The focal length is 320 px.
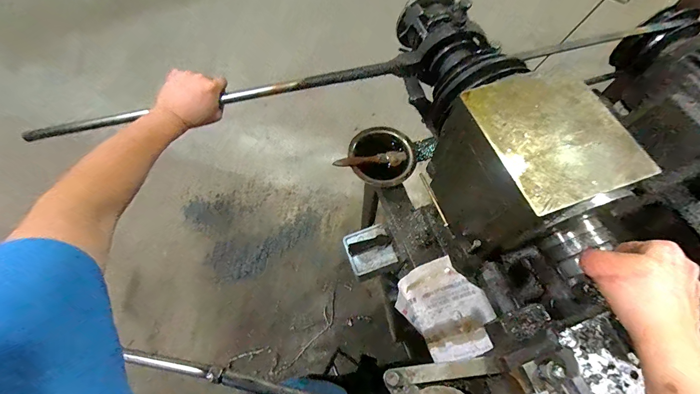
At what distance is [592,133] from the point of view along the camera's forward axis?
0.369 metres

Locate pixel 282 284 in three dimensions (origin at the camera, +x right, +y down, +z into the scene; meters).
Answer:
(-0.272, 0.353, 1.303)

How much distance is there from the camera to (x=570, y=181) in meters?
0.343

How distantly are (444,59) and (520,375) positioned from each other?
433mm

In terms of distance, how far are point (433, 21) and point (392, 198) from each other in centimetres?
33.1

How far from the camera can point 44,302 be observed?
0.773 feet

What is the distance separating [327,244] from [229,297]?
438 mm

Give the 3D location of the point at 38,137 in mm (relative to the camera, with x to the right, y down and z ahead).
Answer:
(-501, -96, 519)

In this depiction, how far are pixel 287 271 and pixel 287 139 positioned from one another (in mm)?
659

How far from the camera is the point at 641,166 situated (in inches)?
13.66

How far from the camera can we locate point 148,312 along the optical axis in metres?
1.255

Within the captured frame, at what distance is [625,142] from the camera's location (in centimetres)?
36.1

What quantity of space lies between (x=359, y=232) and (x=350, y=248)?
0.181 feet

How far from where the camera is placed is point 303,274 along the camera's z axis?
1.330m

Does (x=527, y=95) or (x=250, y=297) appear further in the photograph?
(x=250, y=297)

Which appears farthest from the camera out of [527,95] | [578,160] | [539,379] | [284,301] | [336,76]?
[284,301]

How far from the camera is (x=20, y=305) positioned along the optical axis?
0.228 meters

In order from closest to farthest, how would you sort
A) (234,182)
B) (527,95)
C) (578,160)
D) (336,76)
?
(578,160) → (527,95) → (336,76) → (234,182)

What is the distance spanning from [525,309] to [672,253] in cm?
19.4

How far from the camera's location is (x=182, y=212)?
1421 millimetres

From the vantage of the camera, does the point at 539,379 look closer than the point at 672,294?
No

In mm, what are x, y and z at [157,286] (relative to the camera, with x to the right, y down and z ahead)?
(-778, 359, 1302)

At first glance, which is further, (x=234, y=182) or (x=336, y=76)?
(x=234, y=182)
